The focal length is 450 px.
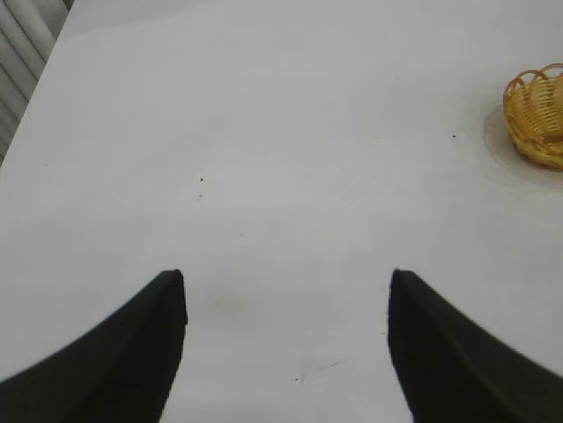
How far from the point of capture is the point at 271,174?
1.444ft

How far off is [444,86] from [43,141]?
0.430 m

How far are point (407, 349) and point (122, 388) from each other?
0.207 ft

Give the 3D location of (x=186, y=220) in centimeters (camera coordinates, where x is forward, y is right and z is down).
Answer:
(41.2, -9.2, 1.9)

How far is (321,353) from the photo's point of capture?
1.123 feet

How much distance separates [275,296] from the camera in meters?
0.368

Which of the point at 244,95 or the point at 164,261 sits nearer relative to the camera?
the point at 164,261

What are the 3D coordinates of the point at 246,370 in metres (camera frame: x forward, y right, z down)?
(0.337, -0.030, 0.126)

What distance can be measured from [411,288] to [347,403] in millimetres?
248

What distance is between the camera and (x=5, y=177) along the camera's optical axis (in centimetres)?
44.3

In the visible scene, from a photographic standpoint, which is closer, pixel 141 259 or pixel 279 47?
pixel 141 259

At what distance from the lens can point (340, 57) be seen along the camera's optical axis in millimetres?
537

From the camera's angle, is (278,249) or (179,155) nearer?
(278,249)

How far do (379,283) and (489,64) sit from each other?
0.311m

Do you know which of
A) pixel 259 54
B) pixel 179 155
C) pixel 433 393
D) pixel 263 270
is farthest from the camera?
pixel 259 54

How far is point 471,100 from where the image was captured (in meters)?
0.492

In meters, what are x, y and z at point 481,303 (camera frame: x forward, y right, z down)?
(0.362, 0.154, 0.082)

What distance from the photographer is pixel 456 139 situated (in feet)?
1.509

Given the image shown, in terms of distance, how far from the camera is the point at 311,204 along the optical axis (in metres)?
0.419

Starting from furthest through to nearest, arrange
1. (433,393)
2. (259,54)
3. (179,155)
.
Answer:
(259,54) → (179,155) → (433,393)

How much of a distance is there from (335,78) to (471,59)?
0.161m

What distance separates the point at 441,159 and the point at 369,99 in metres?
0.105

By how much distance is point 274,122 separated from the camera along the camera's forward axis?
48.0 cm
